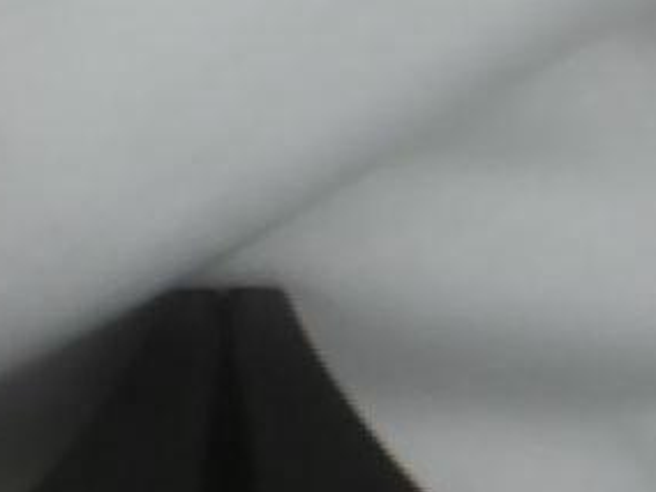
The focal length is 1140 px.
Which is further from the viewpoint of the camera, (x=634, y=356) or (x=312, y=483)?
(x=634, y=356)

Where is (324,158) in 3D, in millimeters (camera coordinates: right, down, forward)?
(0, -9, 114)

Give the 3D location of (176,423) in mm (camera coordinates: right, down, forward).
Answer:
(-12, 14, 91)

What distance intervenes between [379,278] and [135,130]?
34mm

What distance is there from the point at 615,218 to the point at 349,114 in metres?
0.04

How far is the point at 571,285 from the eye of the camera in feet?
0.42

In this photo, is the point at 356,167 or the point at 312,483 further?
the point at 356,167

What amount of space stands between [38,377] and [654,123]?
0.07 meters

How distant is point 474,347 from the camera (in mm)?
129

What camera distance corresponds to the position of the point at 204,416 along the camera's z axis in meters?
0.09

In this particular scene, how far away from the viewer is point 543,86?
130 mm

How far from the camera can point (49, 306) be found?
0.11 meters

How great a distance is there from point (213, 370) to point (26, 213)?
23 mm

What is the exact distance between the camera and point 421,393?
131 mm

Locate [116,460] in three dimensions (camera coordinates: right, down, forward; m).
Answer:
(-0.015, 0.015, 0.085)

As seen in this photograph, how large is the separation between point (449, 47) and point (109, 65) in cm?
3.4

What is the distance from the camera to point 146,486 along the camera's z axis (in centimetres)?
8.2

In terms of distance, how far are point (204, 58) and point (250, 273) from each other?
2.7 cm

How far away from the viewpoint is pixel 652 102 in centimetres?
13.3

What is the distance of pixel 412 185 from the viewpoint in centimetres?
12.7
